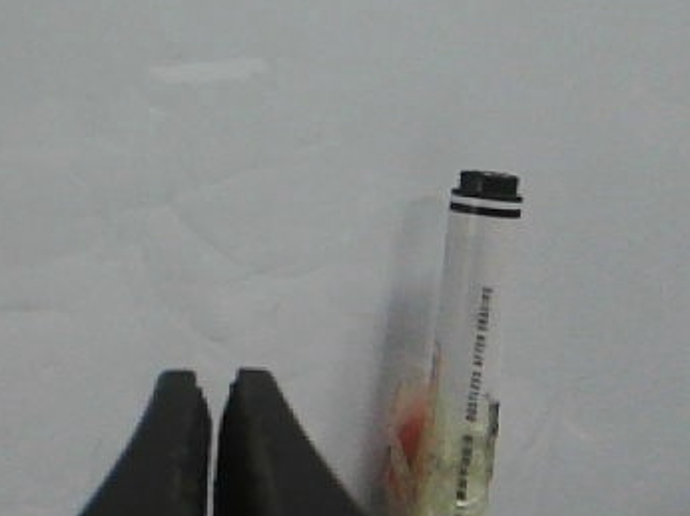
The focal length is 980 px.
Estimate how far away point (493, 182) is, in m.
0.21
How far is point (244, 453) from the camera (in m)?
0.09
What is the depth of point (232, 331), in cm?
20.9
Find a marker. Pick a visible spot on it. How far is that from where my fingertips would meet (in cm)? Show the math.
Where the fingertips would meet: at (211, 440), depth ≈ 11.6 cm
Marker: at (485, 206), depth ≈ 20.9 cm
Forward = object depth − fingertip depth = 20.9 − 11.6 = 9.3 cm
Right of the fingertips ≈ 5.8 cm
Down from the fingertips ≈ -2.4 cm
Total distance = √(forward² + right² + down²) = √(9.3² + 5.8² + (-2.4)²) = 11.2 cm
